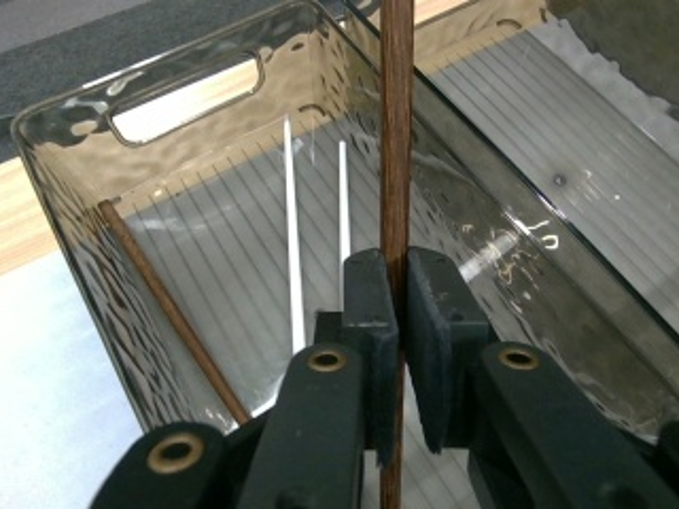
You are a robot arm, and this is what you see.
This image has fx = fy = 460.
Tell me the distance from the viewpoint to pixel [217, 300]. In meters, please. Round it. Somewhere near 0.24 meters.
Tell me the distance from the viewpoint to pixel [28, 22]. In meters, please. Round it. Somewhere near 1.27 meters.
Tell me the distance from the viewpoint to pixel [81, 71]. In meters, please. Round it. Somewhere near 1.20 meters.
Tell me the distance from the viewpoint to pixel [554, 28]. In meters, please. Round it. Somewhere near 0.32 meters.
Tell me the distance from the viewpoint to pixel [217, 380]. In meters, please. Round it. Somewhere near 0.22 meters.
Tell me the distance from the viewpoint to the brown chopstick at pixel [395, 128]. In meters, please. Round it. Somewhere near 0.09 meters.
